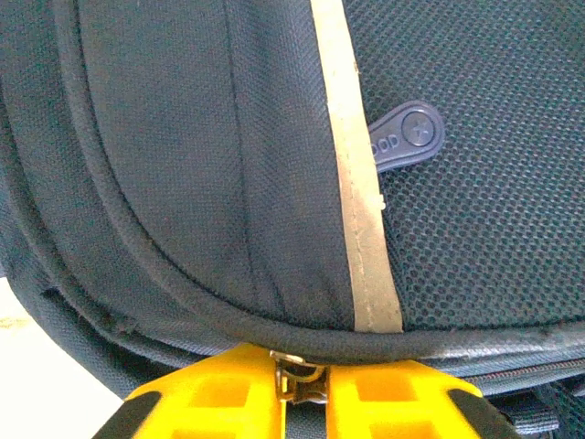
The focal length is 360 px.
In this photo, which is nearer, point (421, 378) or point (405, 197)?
point (421, 378)

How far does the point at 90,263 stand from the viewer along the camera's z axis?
99 millimetres

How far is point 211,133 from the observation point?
0.321ft

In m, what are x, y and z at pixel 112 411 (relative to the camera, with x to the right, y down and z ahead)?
(-0.096, 0.103, 0.191)

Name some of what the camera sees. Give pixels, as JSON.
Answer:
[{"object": "metal zipper slider", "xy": [300, 377]}]

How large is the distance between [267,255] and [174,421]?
0.142ft

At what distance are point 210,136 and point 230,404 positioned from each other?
0.216 feet

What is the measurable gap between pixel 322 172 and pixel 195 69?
1.88 inches

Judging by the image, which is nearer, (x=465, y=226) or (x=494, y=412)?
(x=494, y=412)

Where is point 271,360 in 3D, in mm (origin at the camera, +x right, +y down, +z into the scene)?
(-4, 30, 75)

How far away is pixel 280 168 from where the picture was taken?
9.1cm

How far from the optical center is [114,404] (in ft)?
0.63

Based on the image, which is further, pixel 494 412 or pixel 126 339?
pixel 126 339

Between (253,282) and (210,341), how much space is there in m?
0.02

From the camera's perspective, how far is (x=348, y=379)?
6.8cm

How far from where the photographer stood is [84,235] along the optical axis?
0.10 m

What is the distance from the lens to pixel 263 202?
9.3 cm

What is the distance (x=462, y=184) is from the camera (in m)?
0.09
